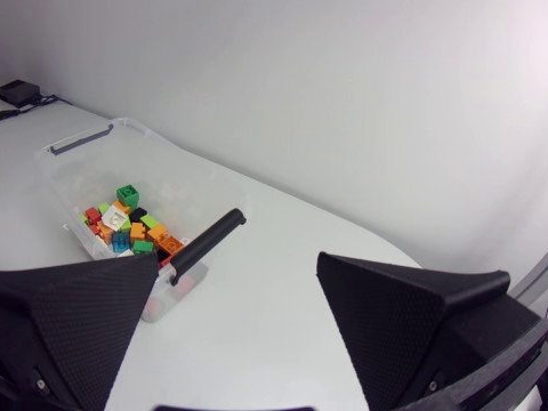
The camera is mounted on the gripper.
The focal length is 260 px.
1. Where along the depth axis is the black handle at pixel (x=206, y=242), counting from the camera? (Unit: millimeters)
Roughly 243 mm.
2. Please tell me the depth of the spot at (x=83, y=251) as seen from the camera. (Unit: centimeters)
Roughly 35.0 cm.
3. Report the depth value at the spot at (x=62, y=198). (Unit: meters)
Roughly 0.217 m.
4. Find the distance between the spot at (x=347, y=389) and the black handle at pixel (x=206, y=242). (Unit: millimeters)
Roughly 335 mm.
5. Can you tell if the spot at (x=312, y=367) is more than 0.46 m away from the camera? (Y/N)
N.
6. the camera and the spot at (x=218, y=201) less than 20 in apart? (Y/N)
Y.
